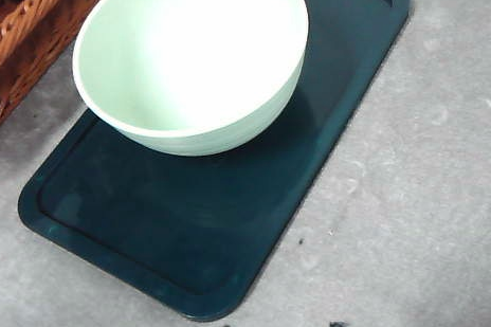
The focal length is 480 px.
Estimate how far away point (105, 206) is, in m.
0.299
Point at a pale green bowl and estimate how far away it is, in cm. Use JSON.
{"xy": [188, 59], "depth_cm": 31.8}
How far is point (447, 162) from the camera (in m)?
0.285
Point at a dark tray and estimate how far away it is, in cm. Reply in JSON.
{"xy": [177, 229], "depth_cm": 28.6}
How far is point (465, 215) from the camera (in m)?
0.270
